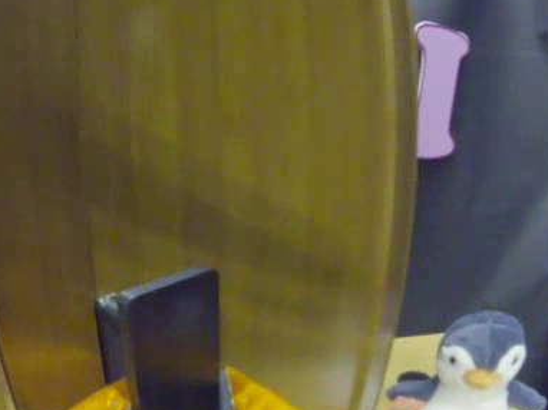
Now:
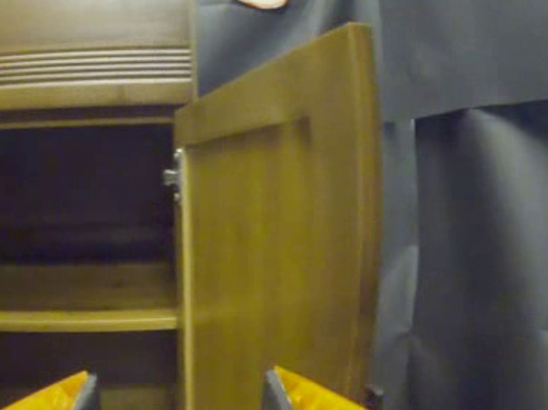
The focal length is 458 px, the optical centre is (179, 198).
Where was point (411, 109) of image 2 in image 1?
out of view
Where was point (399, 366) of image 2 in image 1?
out of view
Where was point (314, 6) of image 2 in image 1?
out of view
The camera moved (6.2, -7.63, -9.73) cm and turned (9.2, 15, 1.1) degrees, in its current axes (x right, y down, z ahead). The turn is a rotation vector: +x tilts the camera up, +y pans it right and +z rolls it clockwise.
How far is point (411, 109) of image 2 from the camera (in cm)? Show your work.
Same point in image 1: out of view, so can't triangulate
Depth ~ 95.8 cm
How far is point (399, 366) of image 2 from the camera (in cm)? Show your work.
Same point in image 1: out of view, so can't triangulate
Depth ~ 97.4 cm
